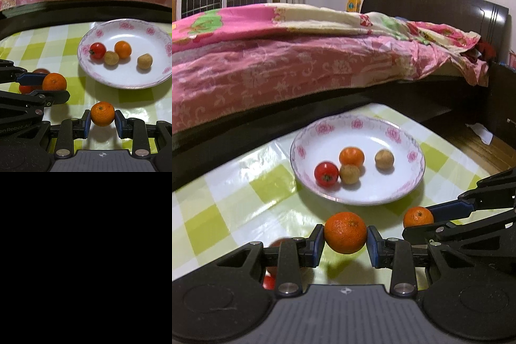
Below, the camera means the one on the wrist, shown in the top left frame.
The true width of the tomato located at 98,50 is 3 centimeters.
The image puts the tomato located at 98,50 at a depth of 23 centimeters.
